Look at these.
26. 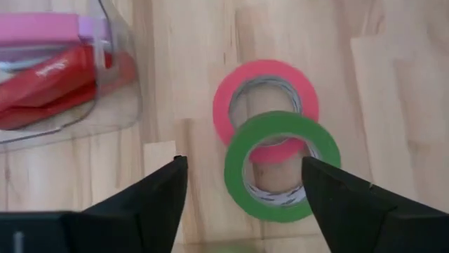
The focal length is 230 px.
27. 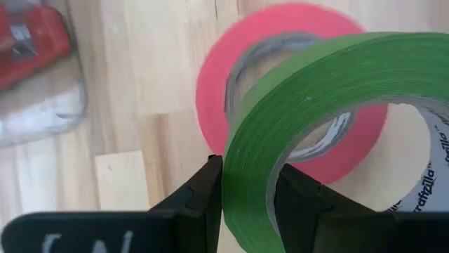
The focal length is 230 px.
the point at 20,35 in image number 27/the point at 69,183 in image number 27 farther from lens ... The point at 69,183 in image number 27
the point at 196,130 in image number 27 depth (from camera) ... 0.174 metres
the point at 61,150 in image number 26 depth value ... 0.294 metres
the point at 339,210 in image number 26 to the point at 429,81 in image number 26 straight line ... 0.300 metres
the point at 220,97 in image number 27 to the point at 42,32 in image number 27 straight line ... 0.140 metres
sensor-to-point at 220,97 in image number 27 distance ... 0.148 metres
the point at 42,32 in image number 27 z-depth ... 0.164 metres
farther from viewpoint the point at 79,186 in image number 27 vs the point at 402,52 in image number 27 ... The point at 79,186 in image number 27
